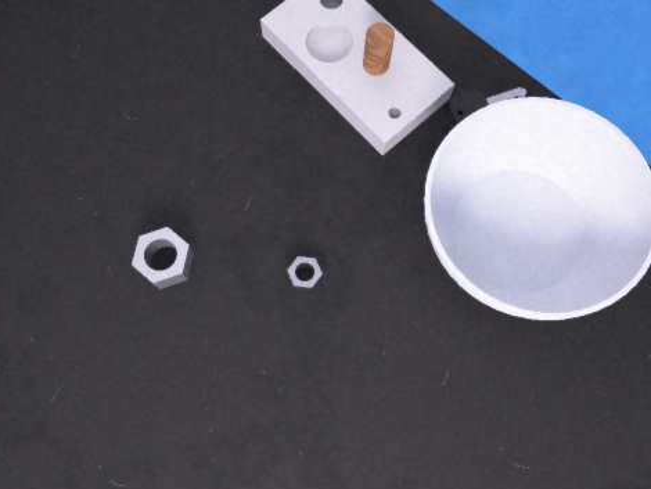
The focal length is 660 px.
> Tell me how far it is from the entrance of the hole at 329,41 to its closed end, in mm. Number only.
6
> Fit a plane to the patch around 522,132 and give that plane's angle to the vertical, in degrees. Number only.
27
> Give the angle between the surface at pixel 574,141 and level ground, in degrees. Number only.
65
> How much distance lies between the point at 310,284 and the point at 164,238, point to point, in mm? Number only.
96
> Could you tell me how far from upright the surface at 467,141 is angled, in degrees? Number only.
21
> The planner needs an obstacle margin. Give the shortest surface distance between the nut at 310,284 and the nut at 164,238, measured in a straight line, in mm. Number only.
63
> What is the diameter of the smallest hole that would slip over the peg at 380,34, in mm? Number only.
18
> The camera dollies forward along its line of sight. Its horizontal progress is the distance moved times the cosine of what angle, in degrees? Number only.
73
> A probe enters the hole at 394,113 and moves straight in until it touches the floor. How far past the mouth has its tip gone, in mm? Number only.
12
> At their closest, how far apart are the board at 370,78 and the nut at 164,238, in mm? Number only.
138
